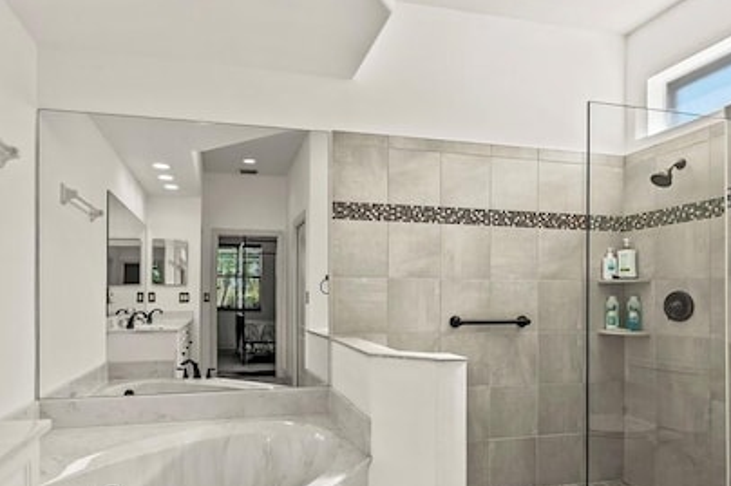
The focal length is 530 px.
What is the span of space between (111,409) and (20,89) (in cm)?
144

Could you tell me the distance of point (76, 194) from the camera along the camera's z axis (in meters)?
2.39

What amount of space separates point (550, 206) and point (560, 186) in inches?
5.2

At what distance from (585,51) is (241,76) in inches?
80.4

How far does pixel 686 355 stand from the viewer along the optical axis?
102 inches

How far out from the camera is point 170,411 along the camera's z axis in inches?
95.8

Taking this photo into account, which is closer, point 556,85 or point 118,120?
point 118,120

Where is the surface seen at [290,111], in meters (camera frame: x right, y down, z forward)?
(-0.39, -0.65, 2.69)

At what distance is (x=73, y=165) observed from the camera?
2391 millimetres

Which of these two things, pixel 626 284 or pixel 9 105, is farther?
pixel 626 284

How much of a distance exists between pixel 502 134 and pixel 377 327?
1307 mm

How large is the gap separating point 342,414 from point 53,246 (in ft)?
5.01

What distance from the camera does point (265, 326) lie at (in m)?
2.67

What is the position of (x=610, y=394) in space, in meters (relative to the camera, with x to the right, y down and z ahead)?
(1.21, 0.76, 2.63)

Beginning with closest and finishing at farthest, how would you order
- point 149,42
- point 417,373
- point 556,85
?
point 417,373
point 149,42
point 556,85

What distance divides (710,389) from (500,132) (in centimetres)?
166

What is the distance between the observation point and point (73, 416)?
2.27 m

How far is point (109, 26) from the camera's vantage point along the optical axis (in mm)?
2232

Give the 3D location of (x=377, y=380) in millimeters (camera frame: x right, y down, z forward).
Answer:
(43, 550, 2047)

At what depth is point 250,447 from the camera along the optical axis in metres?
2.21

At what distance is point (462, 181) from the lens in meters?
2.98

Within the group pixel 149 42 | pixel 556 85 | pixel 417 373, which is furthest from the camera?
pixel 556 85
